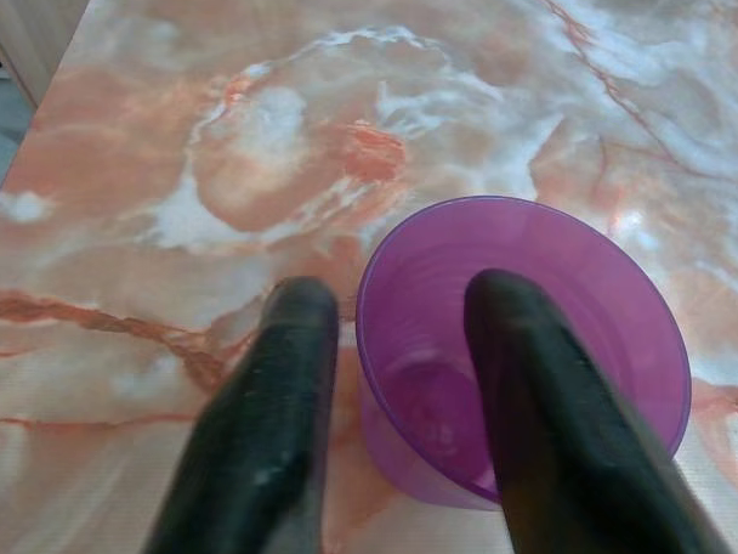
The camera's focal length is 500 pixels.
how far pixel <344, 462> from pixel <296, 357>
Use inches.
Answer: 4.2 in
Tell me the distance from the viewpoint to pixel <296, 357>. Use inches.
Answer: 2.9 in
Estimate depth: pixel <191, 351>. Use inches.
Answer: 7.1 in
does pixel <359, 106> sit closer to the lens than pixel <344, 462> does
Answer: nope
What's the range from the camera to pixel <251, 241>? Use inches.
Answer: 8.3 in
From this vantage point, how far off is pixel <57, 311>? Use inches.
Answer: 7.3 in
